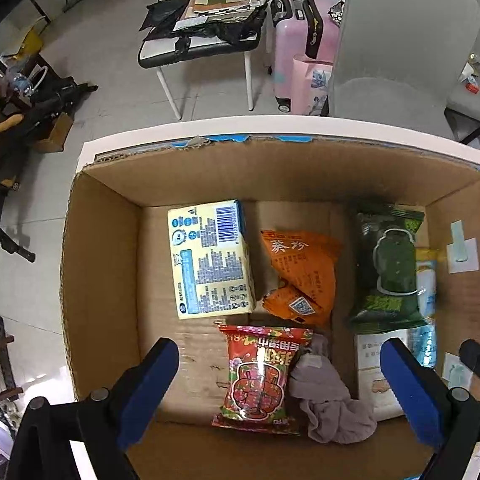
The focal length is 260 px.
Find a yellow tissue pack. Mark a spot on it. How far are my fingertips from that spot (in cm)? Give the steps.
Where the fingertips would meet: pixel (276, 332), depth: about 13.1 cm
Yellow tissue pack: pixel (211, 259), depth: about 19.9 cm
Ahead = object depth - fingertip depth = 19.9 - 13.1 = 6.8 cm
Right of the fingertips: about -5.2 cm
Down from the fingertips: about -3.9 cm
Straight-line distance = sqrt(ahead^2 + right^2 + down^2) = sqrt(6.8^2 + (-5.2)^2 + (-3.9)^2) = 9.4 cm
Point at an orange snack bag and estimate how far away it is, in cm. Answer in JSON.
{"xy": [306, 270], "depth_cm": 20.4}
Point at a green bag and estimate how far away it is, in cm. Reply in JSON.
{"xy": [392, 266], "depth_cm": 20.3}
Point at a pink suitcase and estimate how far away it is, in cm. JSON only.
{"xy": [303, 48], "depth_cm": 62.4}
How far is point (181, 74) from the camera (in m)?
1.02
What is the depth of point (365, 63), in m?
0.52
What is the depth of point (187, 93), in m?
1.01
